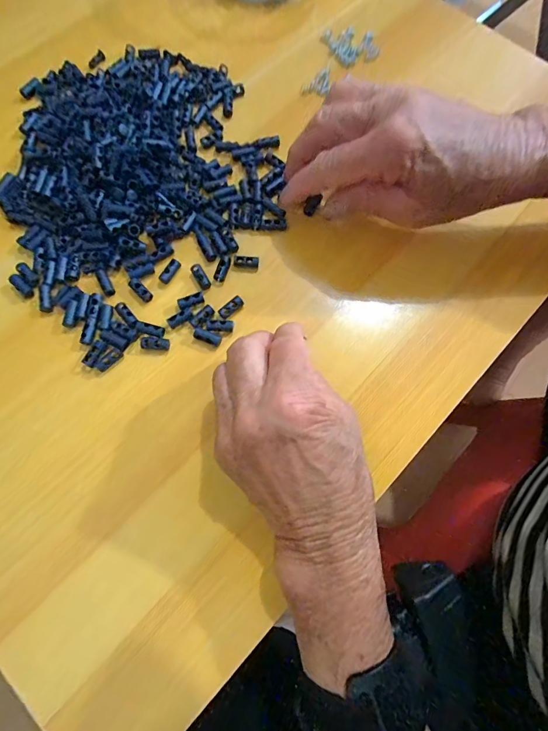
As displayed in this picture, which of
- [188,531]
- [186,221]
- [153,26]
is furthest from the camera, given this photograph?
[153,26]

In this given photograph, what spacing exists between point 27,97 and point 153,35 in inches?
4.95

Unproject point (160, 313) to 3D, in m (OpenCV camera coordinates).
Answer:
(-0.080, -0.036, 0.259)

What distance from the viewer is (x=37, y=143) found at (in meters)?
0.29

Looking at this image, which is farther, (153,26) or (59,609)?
(153,26)

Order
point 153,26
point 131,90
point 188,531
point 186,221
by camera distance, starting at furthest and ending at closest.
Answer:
point 153,26
point 131,90
point 186,221
point 188,531

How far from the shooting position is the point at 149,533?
8.58 inches

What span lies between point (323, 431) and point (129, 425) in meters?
0.13

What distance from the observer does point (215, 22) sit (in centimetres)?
34.3

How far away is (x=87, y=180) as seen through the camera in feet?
0.88

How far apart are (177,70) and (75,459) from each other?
325 mm

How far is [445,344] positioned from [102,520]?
0.25m

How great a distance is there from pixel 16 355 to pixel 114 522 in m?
0.13

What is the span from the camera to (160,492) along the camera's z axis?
22.3 centimetres

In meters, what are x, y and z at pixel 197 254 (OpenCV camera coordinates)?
(-0.055, -0.081, 0.268)

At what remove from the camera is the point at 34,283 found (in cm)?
25.8

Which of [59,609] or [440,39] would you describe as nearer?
[59,609]

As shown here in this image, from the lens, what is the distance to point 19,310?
257mm

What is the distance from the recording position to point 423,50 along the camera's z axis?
14.44 inches

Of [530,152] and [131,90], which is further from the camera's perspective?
[131,90]

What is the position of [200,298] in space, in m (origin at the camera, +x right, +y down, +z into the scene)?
(-0.052, -0.047, 0.258)

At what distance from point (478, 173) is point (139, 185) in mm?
222

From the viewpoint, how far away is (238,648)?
20.2 centimetres
